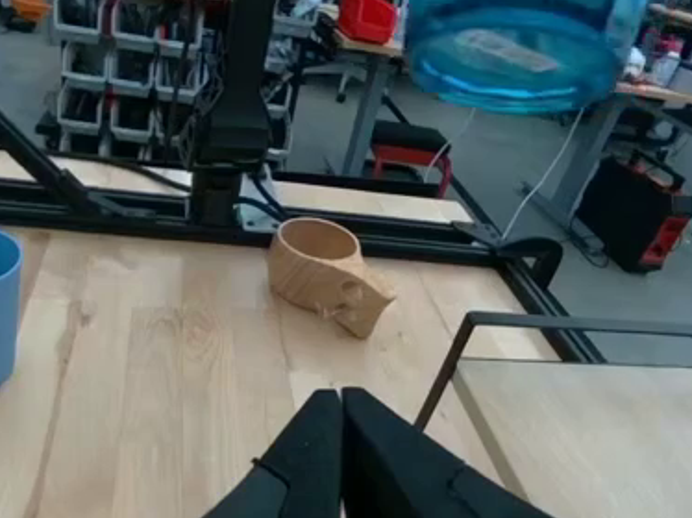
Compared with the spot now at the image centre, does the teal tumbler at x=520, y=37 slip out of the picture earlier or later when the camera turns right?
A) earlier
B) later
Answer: B) later
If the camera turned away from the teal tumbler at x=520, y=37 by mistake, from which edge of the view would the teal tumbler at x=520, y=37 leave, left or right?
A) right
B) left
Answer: A) right
